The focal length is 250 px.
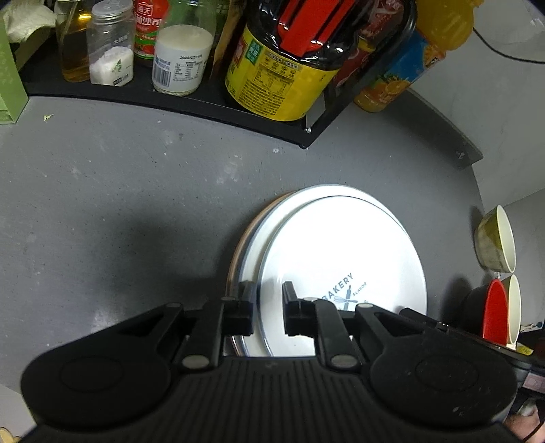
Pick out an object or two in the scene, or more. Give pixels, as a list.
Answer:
- red bowl (492,312)

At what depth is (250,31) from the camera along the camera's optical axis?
0.17 meters

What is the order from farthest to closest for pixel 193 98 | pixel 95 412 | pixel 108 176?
1. pixel 193 98
2. pixel 108 176
3. pixel 95 412

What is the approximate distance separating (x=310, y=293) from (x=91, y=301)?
17.4 cm

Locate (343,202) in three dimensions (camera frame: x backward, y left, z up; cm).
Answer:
(-20.5, -6.0, 2.1)

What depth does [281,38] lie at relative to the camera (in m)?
0.16

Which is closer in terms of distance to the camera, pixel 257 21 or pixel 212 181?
pixel 257 21

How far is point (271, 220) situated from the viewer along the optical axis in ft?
0.60

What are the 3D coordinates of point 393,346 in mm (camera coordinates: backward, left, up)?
(-63, -36, -35)

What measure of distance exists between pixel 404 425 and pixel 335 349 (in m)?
0.03

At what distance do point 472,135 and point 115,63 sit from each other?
0.72 m

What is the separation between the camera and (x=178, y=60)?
0.588 feet

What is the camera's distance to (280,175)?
25.6 centimetres

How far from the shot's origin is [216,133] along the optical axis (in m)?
0.24

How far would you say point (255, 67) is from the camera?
18.7 cm

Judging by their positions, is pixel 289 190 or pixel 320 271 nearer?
pixel 320 271

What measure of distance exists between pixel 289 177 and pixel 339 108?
8.8cm

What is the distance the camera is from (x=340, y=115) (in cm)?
33.0
